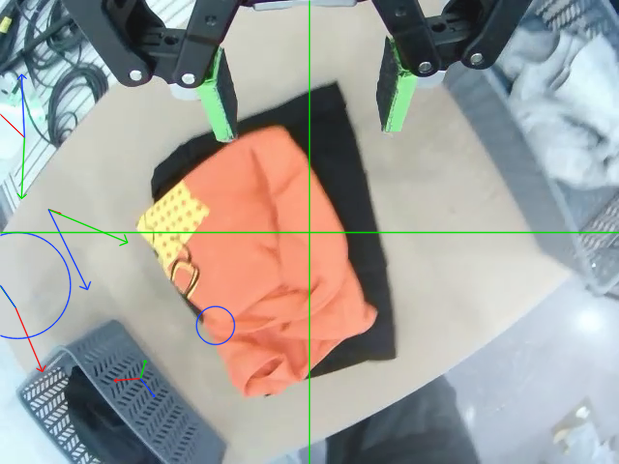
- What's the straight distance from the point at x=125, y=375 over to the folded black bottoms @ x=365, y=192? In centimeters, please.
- 40 centimetres or so.
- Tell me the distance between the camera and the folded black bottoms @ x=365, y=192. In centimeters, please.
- Roughly 39 centimetres from the viewpoint.
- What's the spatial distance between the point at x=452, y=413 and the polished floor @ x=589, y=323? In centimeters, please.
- Around 125 centimetres, point to point.
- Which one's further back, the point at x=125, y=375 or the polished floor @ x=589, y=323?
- the polished floor @ x=589, y=323
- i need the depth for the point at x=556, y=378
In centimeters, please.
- 133 centimetres, roughly.
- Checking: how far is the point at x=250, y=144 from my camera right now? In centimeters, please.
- It's about 32 centimetres away.
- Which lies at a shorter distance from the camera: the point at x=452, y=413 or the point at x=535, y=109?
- The closer one is the point at x=535, y=109.
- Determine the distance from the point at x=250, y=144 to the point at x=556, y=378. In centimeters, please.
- The distance is about 182 centimetres.
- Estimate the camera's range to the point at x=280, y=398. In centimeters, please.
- 46 centimetres, roughly.
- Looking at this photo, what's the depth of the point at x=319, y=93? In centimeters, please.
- 37 centimetres, roughly.
